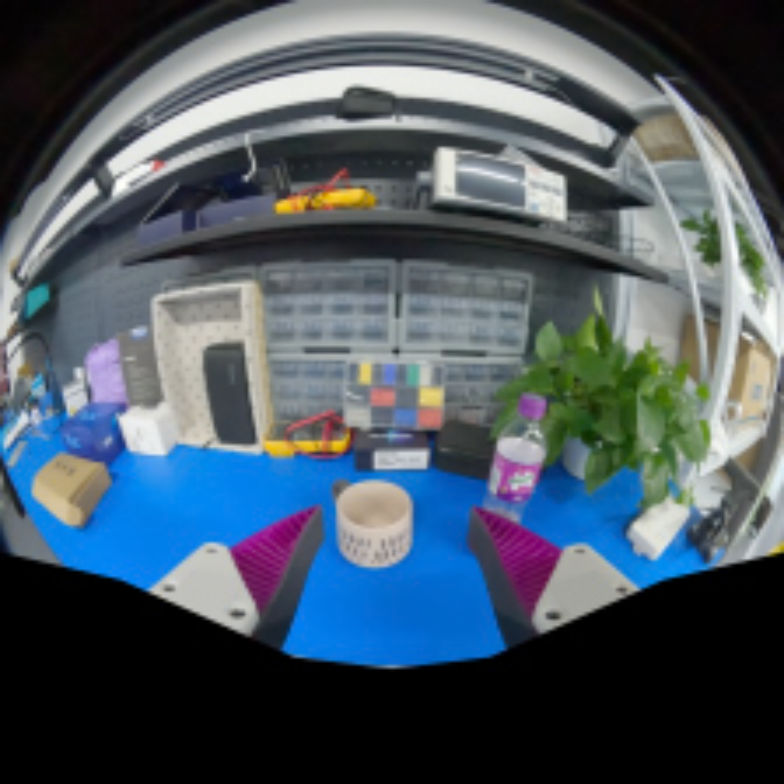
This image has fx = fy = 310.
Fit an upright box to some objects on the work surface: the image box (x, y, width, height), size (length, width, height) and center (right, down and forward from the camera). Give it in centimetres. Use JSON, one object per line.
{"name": "beige ceramic mug", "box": [332, 480, 81, 87], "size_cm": [11.2, 9.5, 9.2], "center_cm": [-2.4, 17.6, 38.1]}

